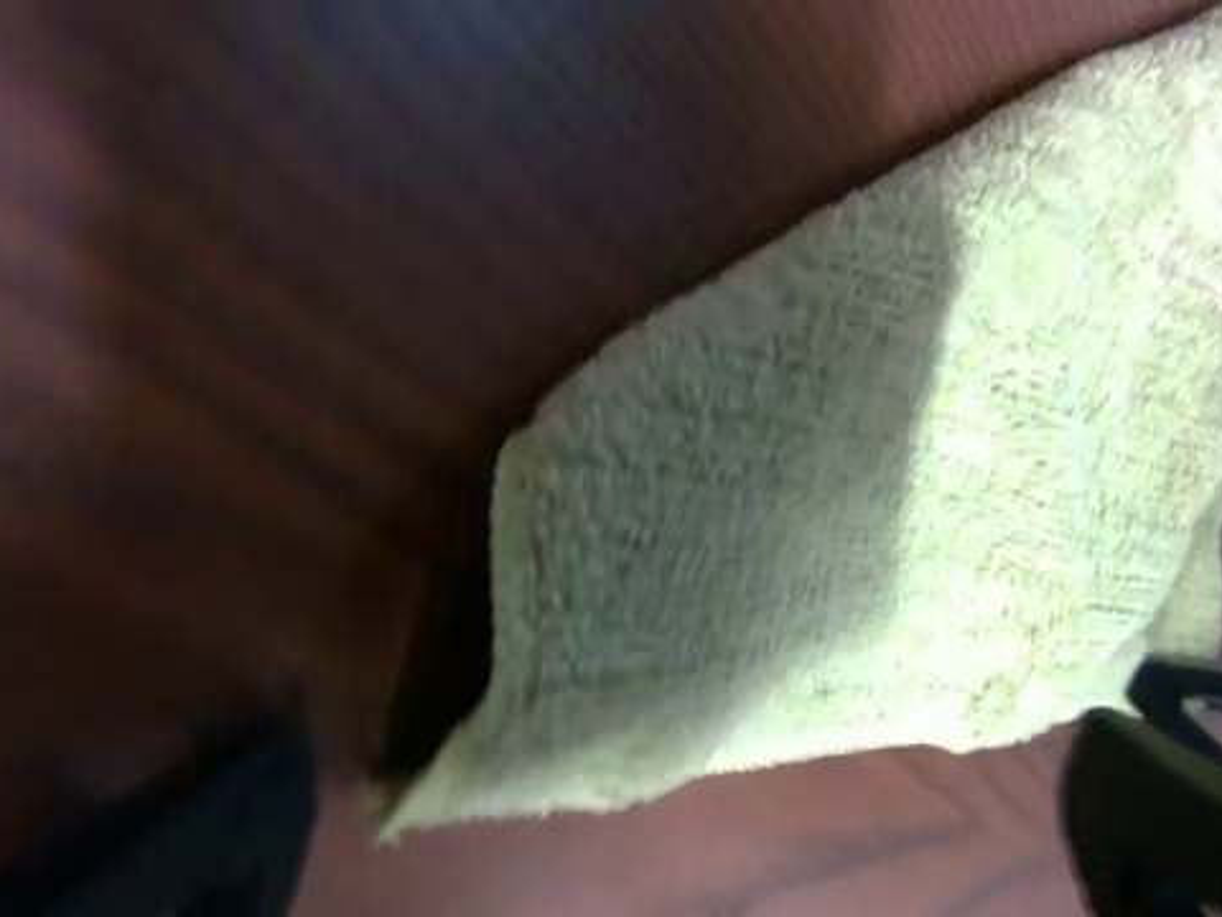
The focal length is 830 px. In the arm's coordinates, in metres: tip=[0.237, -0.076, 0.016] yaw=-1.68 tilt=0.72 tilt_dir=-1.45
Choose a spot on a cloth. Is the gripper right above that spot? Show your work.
Cloth: at (864, 487)
Going straight down, the gripper lands at: (604, 708)
Gap right in the image ≈ 0.053 m
Gap up in the image ≈ 0.017 m
Image right, in the arm's axes = (cos(yaw), sin(yaw)) = (cos(-1.68), sin(-1.68)) = (-0.109, -0.994)
Image up, in the arm's axes = (-sin(yaw), cos(yaw)) = (0.994, -0.109)
Move = gap right × image right + gap up × image up = 0.053 × (-0.109, -0.994) + 0.017 × (0.994, -0.109) = (0.011, -0.055) m
Goal = tip + move = (0.237, -0.076) + (0.011, -0.055) = (0.248, -0.131) m
Distance to move = √(0.011² + (-0.055)²) = 0.056 m
Lined up (within 0.02 m)? 0.056 ≥ 0.02, so no
